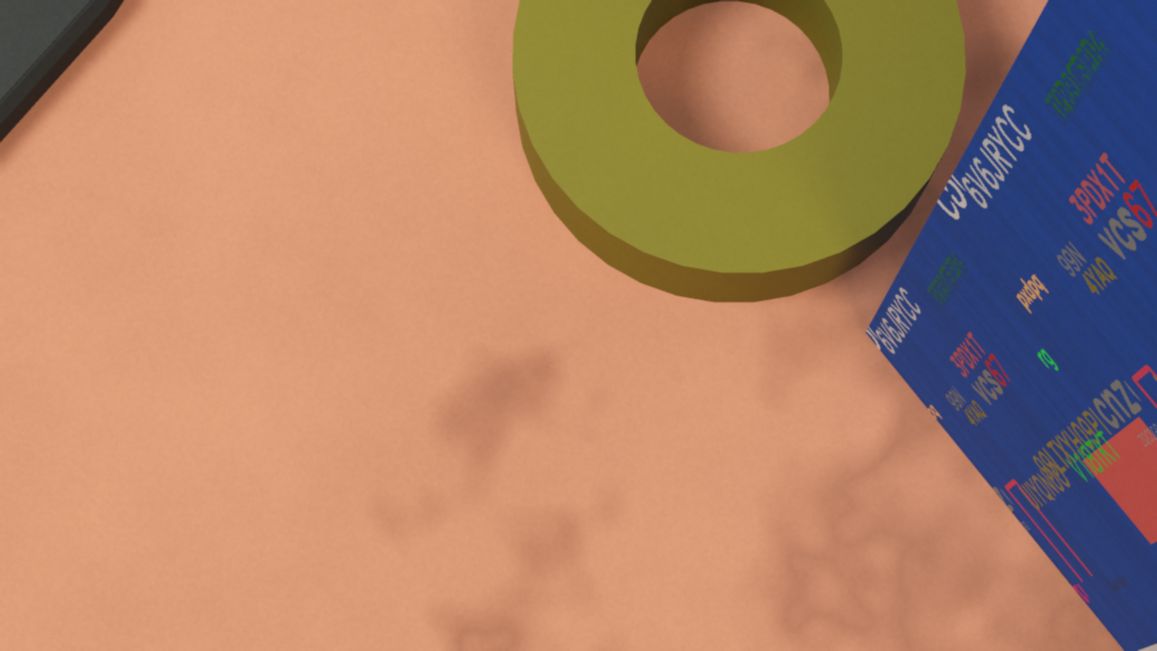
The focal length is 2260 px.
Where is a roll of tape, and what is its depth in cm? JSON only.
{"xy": [729, 201], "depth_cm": 34.3}
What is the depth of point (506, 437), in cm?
35.4
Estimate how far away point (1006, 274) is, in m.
0.280
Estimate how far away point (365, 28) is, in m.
0.369
